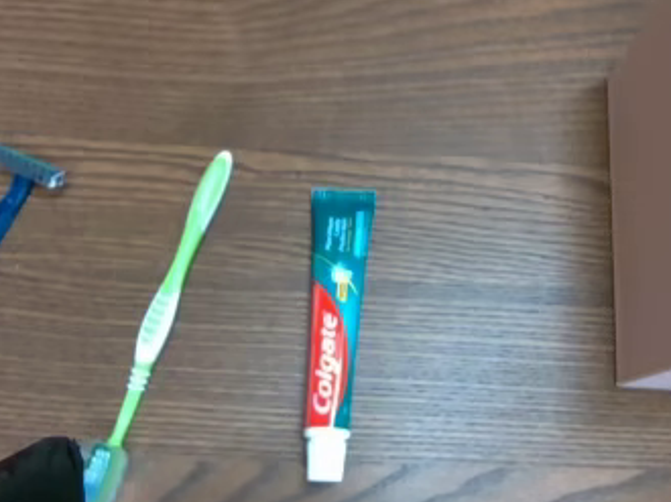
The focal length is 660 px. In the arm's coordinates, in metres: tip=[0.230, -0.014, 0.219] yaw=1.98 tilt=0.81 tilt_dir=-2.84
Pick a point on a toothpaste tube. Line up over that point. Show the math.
Toothpaste tube: at (342, 206)
Going straight down, the gripper lands at: (353, 474)
Error right in the image: about -0.011 m
Error up in the image: about 0.132 m
Image right, in the arm's axes = (cos(yaw), sin(yaw)) = (cos(1.98), sin(1.98)) = (-0.398, 0.917)
Image up, in the arm's axes = (-sin(yaw), cos(yaw)) = (-0.917, -0.398)
Move = error right * image right + error up * image up = -0.011 * (-0.398, 0.917) + 0.132 * (-0.917, -0.398) = (-0.117, -0.063) m
New position = tip + move = (0.230, -0.014) + (-0.117, -0.063) = (0.113, -0.077) m
Length of the move = sqrt((-0.117)^2 + (-0.063)^2) = 0.133 m
Lined up before moving (within 0.02 m)? 0.133 >= 0.02, so no
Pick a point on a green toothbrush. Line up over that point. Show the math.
Green toothbrush: at (108, 460)
Going straight down, the gripper lands at: (353, 474)
Error right in the image: about -0.110 m
Error up in the image: about 0.005 m
Image right, in the arm's axes = (cos(yaw), sin(yaw)) = (cos(1.98), sin(1.98)) = (-0.398, 0.917)
Image up, in the arm's axes = (-sin(yaw), cos(yaw)) = (-0.917, -0.398)
Move = error right * image right + error up * image up = -0.110 * (-0.398, 0.917) + 0.005 * (-0.917, -0.398) = (0.039, -0.103) m
New position = tip + move = (0.230, -0.014) + (0.039, -0.103) = (0.269, -0.117) m
Length of the move = sqrt(0.039^2 + (-0.103)^2) = 0.110 m
Lined up before moving (within 0.02 m)? 0.110 >= 0.02, so no
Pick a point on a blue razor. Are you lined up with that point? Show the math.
Blue razor: at (31, 171)
Going straight down, the gripper lands at: (353, 474)
Error right in the image: about -0.168 m
Error up in the image: about 0.141 m
Image right, in the arm's axes = (cos(yaw), sin(yaw)) = (cos(1.98), sin(1.98)) = (-0.398, 0.917)
Image up, in the arm's axes = (-sin(yaw), cos(yaw)) = (-0.917, -0.398)
Move = error right * image right + error up * image up = -0.168 * (-0.398, 0.917) + 0.141 * (-0.917, -0.398) = (-0.062, -0.210) m
New position = tip + move = (0.230, -0.014) + (-0.062, -0.210) = (0.168, -0.224) m
Length of the move = sqrt((-0.062)^2 + (-0.210)^2) = 0.219 m
Lined up (within 0.02 m)? 0.219 >= 0.02, so no
